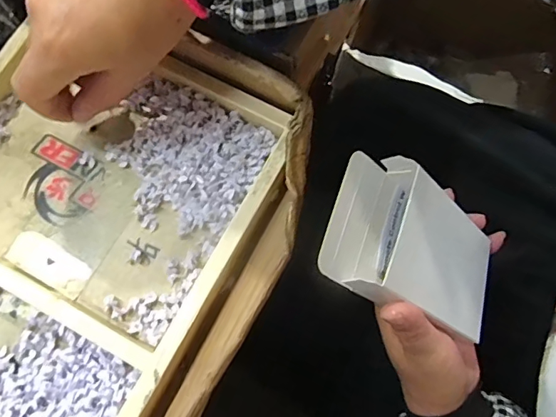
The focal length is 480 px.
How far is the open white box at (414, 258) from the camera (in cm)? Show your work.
Edge pixels: (333, 207), (488, 269)
Real size ≈ 9.6 cm
Apparent size = √((488 - 333)² + (269 - 207)²) = 167 px
Depth = focal length · real size / apparent size = 480 · 9.6 / 167 = 27.6 cm
